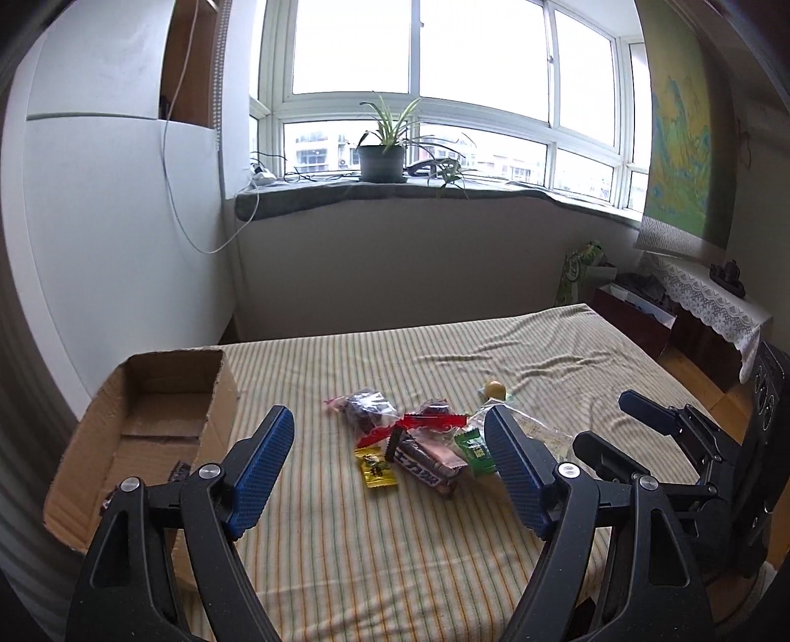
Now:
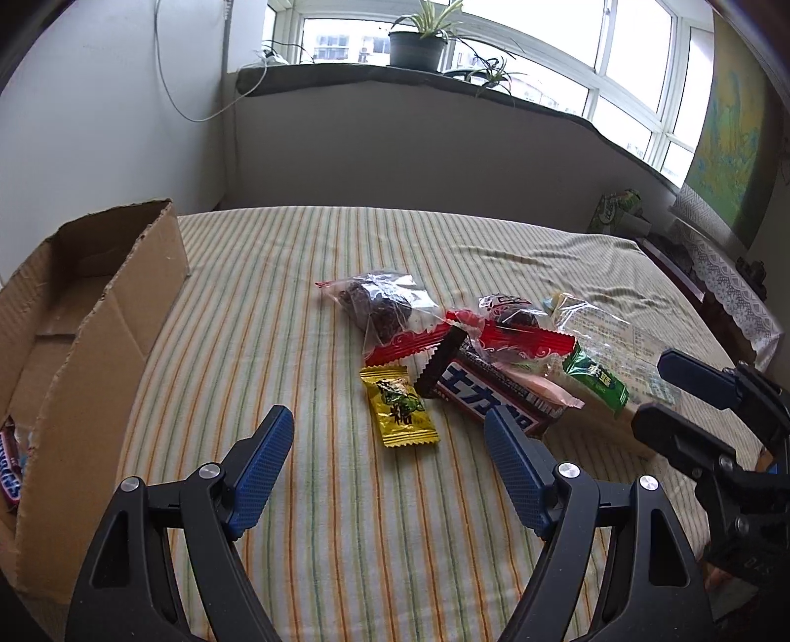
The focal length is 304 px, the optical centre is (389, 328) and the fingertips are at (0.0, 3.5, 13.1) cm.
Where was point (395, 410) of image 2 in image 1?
[373, 469]
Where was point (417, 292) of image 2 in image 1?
[383, 403]
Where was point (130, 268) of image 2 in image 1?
[215, 402]
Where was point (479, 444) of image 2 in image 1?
[421, 486]
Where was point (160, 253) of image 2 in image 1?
[225, 388]
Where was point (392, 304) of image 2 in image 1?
[368, 413]
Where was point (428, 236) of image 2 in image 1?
[397, 353]
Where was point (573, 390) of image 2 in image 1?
[462, 457]
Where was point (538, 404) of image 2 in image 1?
[440, 468]
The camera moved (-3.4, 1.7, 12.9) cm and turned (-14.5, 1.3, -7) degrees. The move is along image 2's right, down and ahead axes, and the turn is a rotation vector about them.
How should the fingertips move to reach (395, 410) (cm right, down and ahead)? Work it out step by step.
In image 1: (373, 469)
Lens distortion: too large to triangulate
Depth ≈ 13.7 cm
Right of the camera = (x − centre x) × depth ÷ focal length = (395 − 389) × 13.7 ÷ 304 = 0.3 cm
Down from the camera = (y − centre y) × depth ÷ focal length = (410 − 328) × 13.7 ÷ 304 = 3.7 cm
Offset = (right, down, depth) − fingertips = (0.3, 3.7, 13.7) − (0.0, 3.5, 13.1) = (0.3, 0.2, 0.6) cm
Would the fingertips close on that exact spot? maybe
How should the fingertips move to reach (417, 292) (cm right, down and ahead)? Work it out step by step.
In image 1: (383, 403)
Lens distortion: small
With the camera's turn undone = (383, 403) rotated by (14.5, -1.3, 7) degrees = (372, 323)
Parallax in x = 372 − 417 = -45 px
Pixels from centre = 372 − 389 = -17 px
Depth = (focal length × move right − pixels from centre × move ahead) ÷ parallax = (304 × (-3.4) − (-17) × 12.9) ÷ (-45) = (-1033.6 − (-219.3)) ÷ (-45) = -814.3 ÷ (-45) = 18.1 cm
Right of the camera = (x − centre x) × depth ÷ focal length = (417 − 389) × 18.1 ÷ 304 = 1.7 cm
Down from the camera = (y − centre y) × depth ÷ focal length = (292 − 328) × 18.1 ÷ 304 = -2.1 cm
Offset = (right, down, depth) − fingertips = (1.7, -2.1, 18.1) − (0.0, 3.5, 13.1) = (1.7, -5.6, 5.0) cm
Would the fingertips close on that exact spot? no
